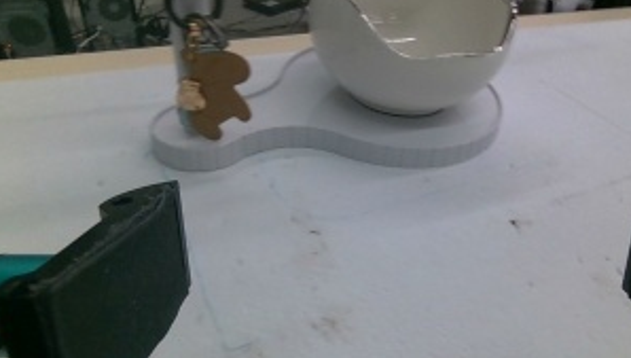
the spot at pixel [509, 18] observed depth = 28.4 centimeters
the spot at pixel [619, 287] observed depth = 22.2 centimeters
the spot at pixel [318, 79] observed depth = 34.5 centimeters
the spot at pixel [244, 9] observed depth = 224.2 centimeters
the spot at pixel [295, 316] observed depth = 20.4 centimeters
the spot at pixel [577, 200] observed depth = 27.4 centimeters
